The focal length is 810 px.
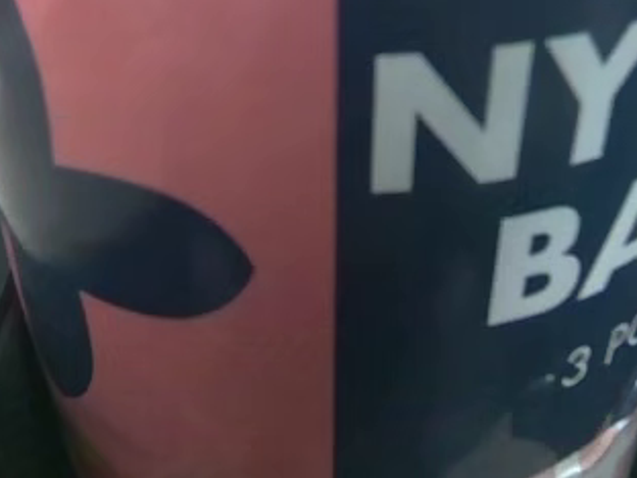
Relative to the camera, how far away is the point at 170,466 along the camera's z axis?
0.059 m

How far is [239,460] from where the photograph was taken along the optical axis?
0.186 feet

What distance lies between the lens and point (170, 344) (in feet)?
0.175

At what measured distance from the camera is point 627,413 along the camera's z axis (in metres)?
0.065

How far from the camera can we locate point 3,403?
2.38 inches

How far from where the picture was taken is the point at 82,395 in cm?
6.0
